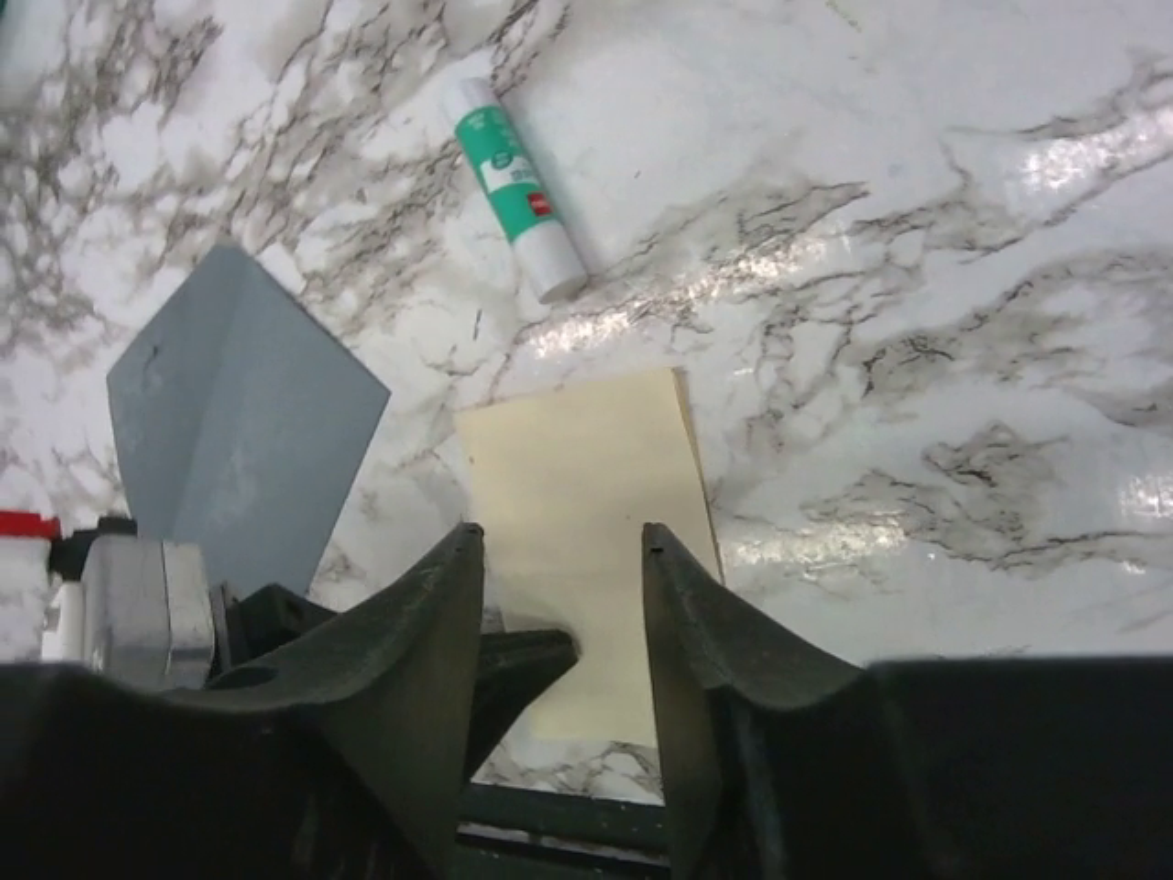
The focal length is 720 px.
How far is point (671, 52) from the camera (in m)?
0.228
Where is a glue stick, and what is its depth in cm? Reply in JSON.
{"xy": [495, 151], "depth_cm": 24.9}
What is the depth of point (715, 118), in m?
0.225
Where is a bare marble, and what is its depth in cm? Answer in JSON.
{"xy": [882, 219], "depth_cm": 20.6}
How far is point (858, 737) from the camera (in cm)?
3.4
